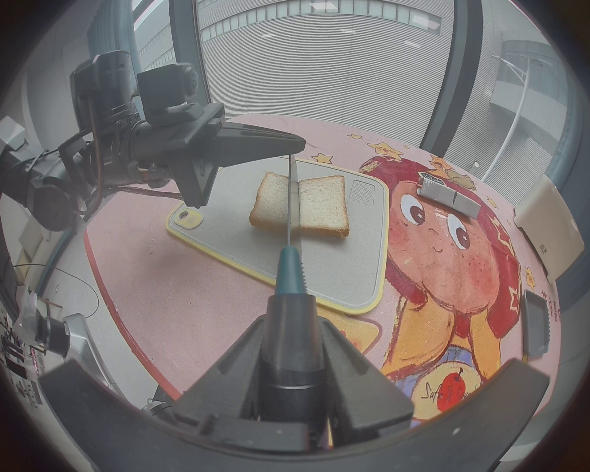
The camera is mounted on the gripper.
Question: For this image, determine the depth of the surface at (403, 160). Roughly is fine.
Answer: approx. 273 mm

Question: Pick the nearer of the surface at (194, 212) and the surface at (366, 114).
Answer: the surface at (194, 212)

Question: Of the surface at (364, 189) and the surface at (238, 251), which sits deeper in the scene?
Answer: the surface at (364, 189)

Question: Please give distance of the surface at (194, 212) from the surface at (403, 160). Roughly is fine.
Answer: approx. 385 mm

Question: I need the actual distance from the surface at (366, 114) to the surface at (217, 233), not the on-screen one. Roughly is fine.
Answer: approx. 903 mm

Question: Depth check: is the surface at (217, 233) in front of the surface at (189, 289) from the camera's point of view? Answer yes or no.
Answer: no

